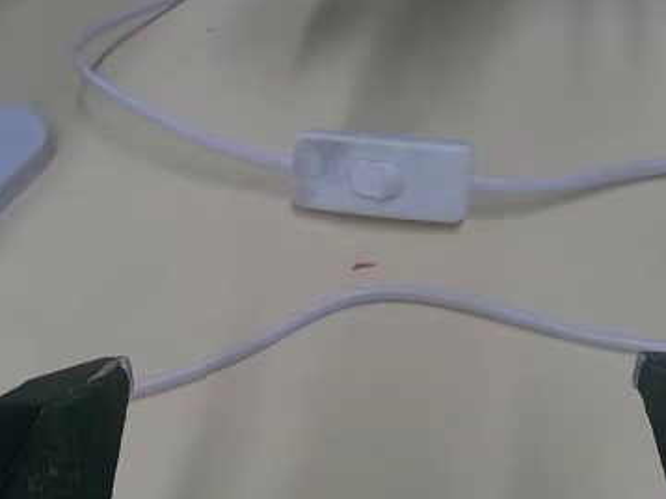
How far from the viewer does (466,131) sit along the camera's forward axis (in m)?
0.270

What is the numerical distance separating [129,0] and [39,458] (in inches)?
13.12

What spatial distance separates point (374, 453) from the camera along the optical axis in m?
0.185

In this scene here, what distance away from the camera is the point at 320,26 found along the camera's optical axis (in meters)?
0.333

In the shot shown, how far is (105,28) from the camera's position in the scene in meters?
0.346

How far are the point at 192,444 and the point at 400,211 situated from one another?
0.314 ft

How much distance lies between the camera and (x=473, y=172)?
0.830ft

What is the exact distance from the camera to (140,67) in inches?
12.58

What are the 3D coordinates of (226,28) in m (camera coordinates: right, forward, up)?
(-0.048, 0.336, 0.098)

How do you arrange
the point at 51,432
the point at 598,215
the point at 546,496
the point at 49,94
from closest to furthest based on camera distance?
the point at 51,432 < the point at 546,496 < the point at 598,215 < the point at 49,94

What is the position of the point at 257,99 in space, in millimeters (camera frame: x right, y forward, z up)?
(-30, 295, 59)

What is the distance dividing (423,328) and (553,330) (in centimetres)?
3.6

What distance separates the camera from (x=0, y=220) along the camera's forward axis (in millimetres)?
268

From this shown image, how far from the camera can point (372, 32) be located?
0.326m

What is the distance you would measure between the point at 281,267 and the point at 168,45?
14.8 cm

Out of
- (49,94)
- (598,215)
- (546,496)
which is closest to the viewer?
(546,496)

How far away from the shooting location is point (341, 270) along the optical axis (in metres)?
0.229

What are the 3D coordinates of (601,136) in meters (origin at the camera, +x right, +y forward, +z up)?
(0.094, 0.260, 0.039)

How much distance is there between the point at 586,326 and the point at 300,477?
0.090 meters

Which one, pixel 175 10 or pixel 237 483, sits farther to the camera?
pixel 175 10

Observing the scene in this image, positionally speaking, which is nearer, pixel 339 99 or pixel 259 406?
pixel 259 406
